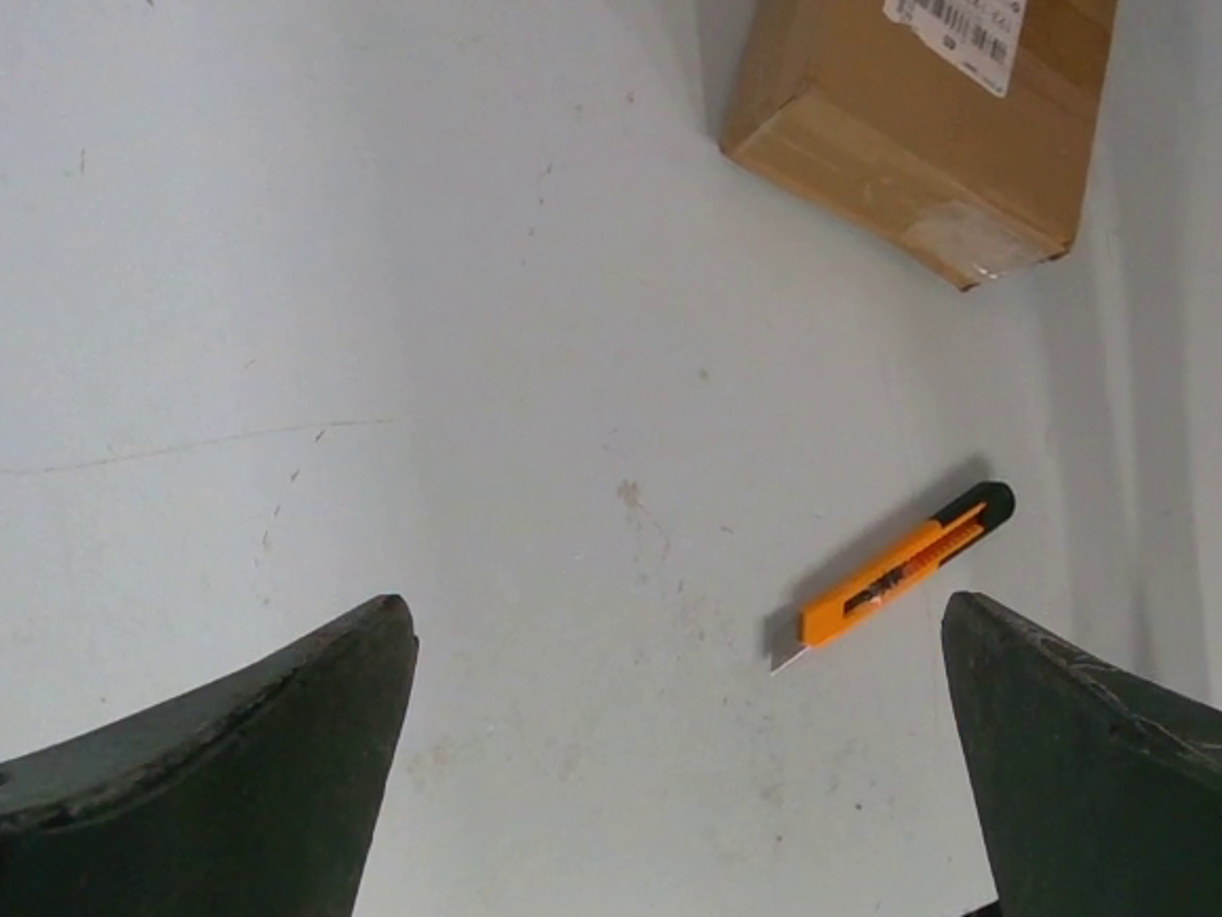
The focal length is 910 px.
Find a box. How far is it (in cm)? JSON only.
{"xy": [928, 112], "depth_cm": 40.5}
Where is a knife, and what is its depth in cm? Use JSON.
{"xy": [892, 574], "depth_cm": 48.7}
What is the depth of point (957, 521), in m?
0.506
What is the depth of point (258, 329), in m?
0.356
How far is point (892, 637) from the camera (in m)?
0.502
